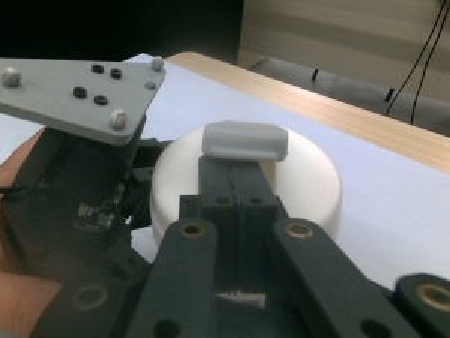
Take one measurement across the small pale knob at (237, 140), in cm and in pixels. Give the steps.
Actual size ≈ 2.6 cm
Endpoints: (203, 138), (285, 144)
Size in the image = √((285 - 203)² + (144 - 138)²) = 82 px
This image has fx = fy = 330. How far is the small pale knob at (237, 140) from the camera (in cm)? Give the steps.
Distance from the camera = focal length · actual size / size in the image = 330 · 2.6 / 82 = 10.5 cm
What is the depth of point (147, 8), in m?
0.951
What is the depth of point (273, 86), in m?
0.485
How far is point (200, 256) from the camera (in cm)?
6.2
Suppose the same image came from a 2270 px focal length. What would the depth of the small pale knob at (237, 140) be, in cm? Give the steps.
Distance from the camera = focal length · actual size / size in the image = 2270 · 2.6 / 82 = 72.0 cm
